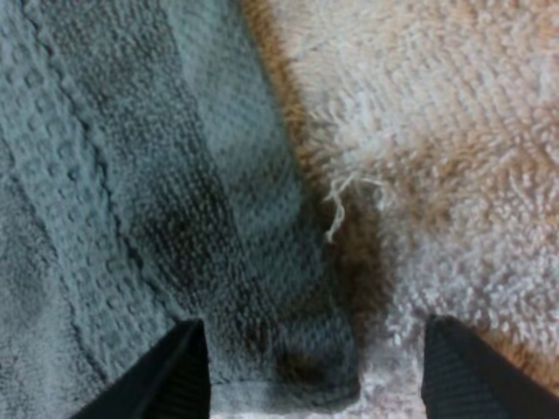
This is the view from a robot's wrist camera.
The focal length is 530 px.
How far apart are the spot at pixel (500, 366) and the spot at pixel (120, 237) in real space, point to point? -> Approximately 89 millimetres
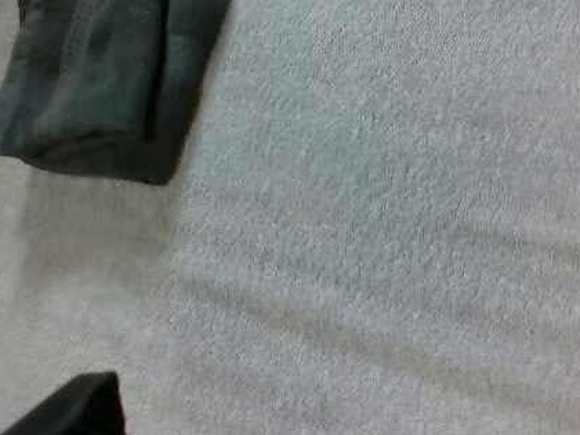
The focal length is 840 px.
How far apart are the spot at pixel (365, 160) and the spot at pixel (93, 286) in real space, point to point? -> Approximately 207 millimetres
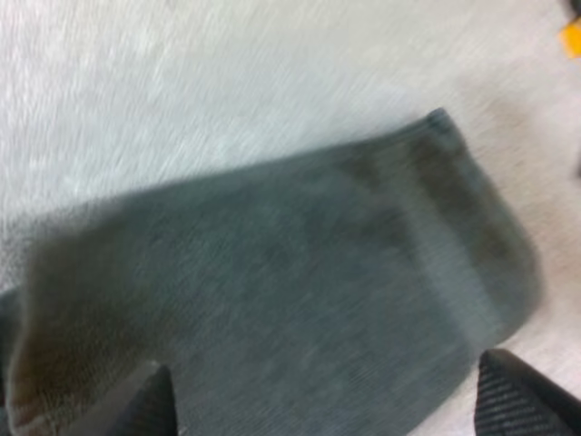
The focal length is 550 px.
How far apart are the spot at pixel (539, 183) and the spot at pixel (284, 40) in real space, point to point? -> Approximately 213 millimetres
